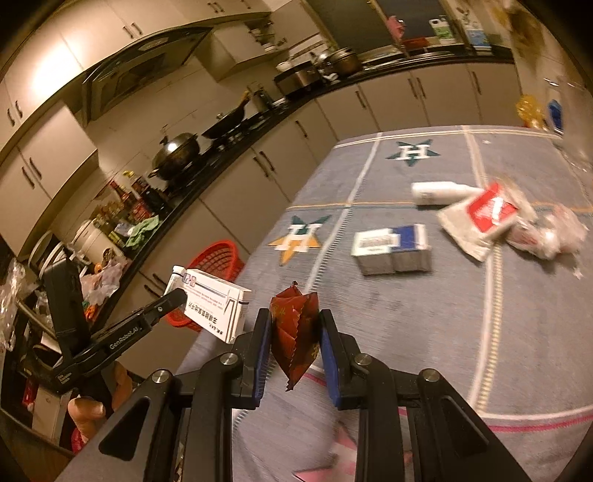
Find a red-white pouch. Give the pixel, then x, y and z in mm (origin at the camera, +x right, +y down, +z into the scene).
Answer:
(482, 219), at (198, -38, 173)

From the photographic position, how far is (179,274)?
0.252 meters

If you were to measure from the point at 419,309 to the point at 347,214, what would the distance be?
0.184 meters

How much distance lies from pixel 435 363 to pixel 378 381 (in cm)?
13.1

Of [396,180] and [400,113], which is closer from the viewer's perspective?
[396,180]

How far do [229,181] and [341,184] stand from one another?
0.729 m

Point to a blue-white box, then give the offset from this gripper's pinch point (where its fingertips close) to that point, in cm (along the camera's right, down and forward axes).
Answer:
(393, 247), offset (9.6, -4.5, 7.5)

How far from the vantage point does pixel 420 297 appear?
7.52 inches

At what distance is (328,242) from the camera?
308 millimetres

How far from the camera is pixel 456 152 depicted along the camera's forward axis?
0.287 m

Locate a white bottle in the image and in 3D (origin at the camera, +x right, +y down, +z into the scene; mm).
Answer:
[441, 193], at (183, -77, 227)

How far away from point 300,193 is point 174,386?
419 mm

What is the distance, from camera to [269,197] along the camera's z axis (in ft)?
3.794

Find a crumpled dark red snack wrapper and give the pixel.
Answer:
[295, 328]

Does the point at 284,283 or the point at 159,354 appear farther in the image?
the point at 159,354

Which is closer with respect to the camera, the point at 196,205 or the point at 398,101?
the point at 196,205

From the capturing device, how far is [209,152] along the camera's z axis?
1.276 m

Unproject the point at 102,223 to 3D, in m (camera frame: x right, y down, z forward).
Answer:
(-0.891, -0.154, 0.779)

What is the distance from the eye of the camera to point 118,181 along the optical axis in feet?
3.049

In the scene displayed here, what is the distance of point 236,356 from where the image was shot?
76 mm

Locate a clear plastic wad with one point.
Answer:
(549, 237)

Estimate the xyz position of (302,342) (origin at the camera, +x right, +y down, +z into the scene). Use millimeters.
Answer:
(5, 42, 105)
